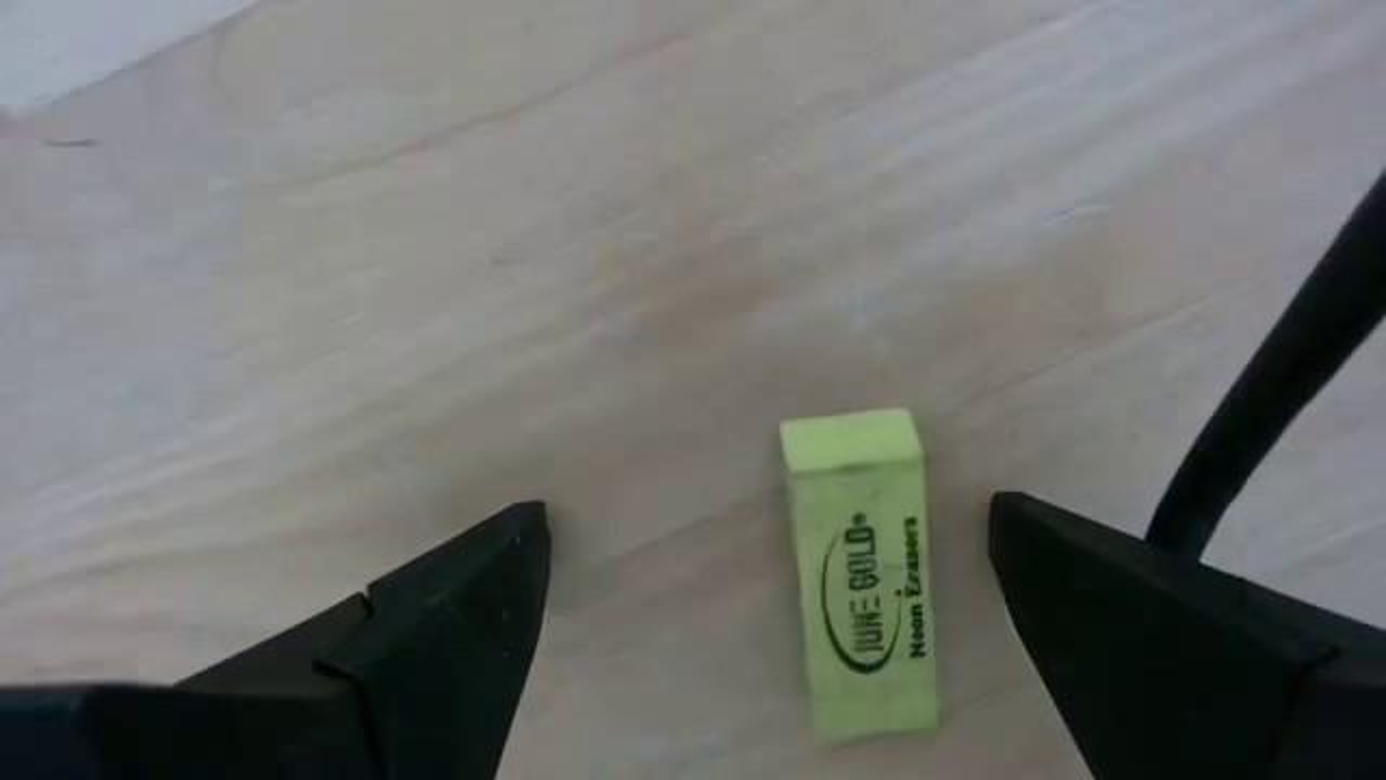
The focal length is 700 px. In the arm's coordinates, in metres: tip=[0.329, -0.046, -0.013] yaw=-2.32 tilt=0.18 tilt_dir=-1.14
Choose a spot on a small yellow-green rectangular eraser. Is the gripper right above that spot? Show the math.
Small yellow-green rectangular eraser: at (865, 568)
Where the gripper would land: (763, 519)
Gap right in the image ≈ 0.014 m
Gap up in the image ≈ -0.006 m
Image right, in the arm's axes = (cos(yaw), sin(yaw)) = (cos(-2.32), sin(-2.32)) = (-0.681, -0.732)
Image up, in the arm's axes = (-sin(yaw), cos(yaw)) = (0.732, -0.681)
Move = gap right * image right + gap up * image up = 0.014 * (-0.681, -0.732) + (-0.006) * (0.732, -0.681) = (-0.014, -0.006) m
Goal = tip + move = (0.329, -0.046) + (-0.014, -0.006) = (0.315, -0.052) m
Distance to move = sqrt((-0.014)^2 + (-0.006)^2) = 0.015 m
Lined up (within 0.02 m)? 0.015 < 0.02, so yes
